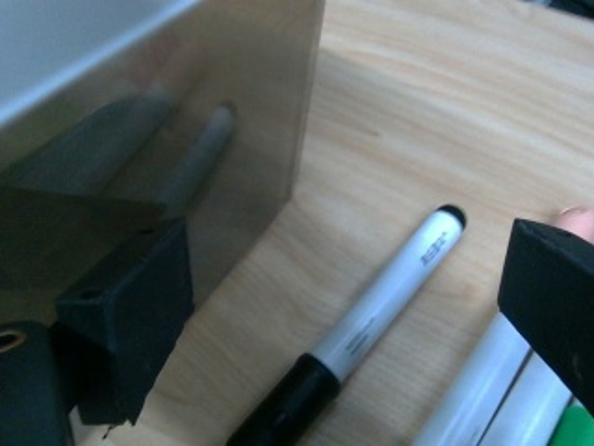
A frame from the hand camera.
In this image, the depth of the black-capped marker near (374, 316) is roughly 141 mm.
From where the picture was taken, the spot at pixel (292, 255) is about 170 mm away.
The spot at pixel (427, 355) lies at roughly 146 mm from the camera.
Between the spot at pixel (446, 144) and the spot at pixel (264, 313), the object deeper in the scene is the spot at pixel (446, 144).
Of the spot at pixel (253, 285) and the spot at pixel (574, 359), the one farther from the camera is the spot at pixel (253, 285).
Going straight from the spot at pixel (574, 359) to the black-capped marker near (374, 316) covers 74 mm.
